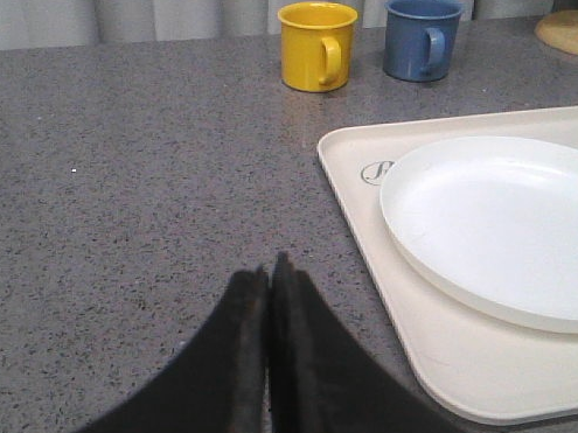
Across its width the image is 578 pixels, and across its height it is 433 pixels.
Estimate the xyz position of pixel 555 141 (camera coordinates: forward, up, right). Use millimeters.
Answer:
(486, 63, 223)

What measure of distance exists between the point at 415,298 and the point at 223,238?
0.128 meters

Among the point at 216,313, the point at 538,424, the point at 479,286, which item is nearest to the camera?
the point at 216,313

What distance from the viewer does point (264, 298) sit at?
10.9cm

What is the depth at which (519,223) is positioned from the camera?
1.282ft

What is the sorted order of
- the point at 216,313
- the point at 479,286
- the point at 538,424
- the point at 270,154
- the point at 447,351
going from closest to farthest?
the point at 216,313, the point at 538,424, the point at 447,351, the point at 479,286, the point at 270,154

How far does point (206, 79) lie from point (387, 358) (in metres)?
0.389

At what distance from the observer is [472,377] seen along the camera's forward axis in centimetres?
29.2

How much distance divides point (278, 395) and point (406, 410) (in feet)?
0.098

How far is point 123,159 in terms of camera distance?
461mm

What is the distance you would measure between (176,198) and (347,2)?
1.398 ft

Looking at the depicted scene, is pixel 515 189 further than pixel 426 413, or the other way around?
pixel 515 189

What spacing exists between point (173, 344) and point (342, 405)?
9.75 inches

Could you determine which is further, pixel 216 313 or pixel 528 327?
pixel 528 327

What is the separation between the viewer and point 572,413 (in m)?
0.273

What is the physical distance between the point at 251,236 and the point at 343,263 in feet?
0.211

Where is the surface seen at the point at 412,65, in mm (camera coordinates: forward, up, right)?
(575, 152, 125)

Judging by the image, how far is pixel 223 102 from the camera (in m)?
0.550

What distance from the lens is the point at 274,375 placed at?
10.2 centimetres

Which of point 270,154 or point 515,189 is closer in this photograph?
point 515,189

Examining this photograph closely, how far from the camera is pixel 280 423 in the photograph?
0.092 m

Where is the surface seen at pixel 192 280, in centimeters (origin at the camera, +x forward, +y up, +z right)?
(34.6, -3.9, -5.8)

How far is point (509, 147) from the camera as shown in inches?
17.64
